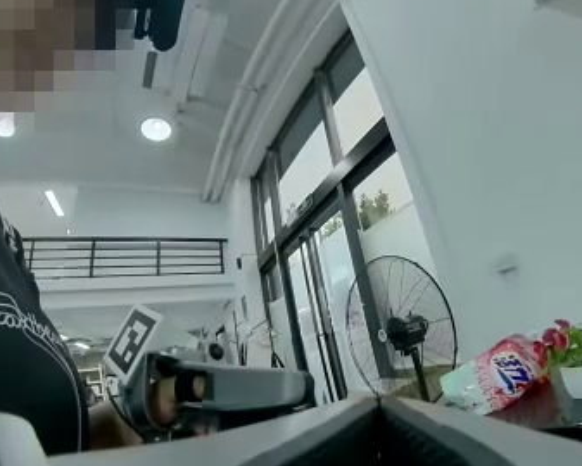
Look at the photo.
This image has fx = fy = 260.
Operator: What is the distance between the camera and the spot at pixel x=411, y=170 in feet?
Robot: 4.8ft
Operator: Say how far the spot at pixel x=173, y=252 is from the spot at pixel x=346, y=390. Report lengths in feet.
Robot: 13.5ft
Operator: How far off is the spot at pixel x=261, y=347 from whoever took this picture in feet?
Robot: 10.8ft
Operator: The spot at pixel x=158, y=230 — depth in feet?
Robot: 17.0ft
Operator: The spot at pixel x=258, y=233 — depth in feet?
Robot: 16.7ft
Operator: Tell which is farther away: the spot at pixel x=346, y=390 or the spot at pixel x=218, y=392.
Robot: The spot at pixel x=346, y=390
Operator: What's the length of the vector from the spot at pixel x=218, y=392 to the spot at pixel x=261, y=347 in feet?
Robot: 11.3ft
